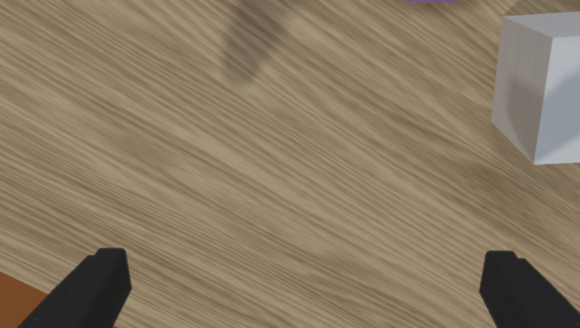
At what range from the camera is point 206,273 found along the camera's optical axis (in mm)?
229

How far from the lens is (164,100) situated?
194mm

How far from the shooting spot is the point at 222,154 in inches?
8.01

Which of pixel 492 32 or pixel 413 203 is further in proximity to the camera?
pixel 413 203

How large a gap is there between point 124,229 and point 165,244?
0.019 m

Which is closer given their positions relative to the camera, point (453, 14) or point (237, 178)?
point (453, 14)

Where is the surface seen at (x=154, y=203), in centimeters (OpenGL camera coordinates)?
(-5.8, -1.7, -21.4)

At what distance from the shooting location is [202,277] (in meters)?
0.230

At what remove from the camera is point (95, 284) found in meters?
0.115

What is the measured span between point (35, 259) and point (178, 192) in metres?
0.078

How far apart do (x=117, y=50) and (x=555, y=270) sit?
0.208m

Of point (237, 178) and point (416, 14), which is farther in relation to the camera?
point (237, 178)

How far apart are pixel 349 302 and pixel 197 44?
0.444ft

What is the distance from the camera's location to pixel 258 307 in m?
0.237

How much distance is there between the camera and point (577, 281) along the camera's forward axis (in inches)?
8.89

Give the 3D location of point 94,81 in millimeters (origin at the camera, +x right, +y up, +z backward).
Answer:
(-75, 32, -192)

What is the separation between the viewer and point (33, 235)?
0.730ft
